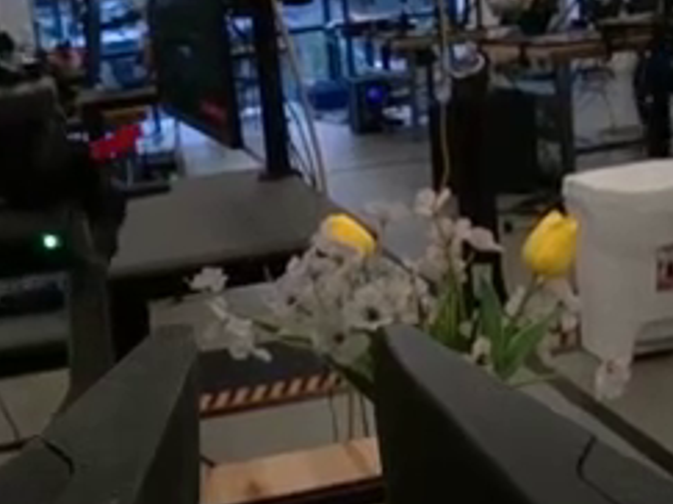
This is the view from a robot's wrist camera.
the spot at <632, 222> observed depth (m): 2.93
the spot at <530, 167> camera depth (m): 5.04
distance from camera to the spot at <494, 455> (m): 0.08
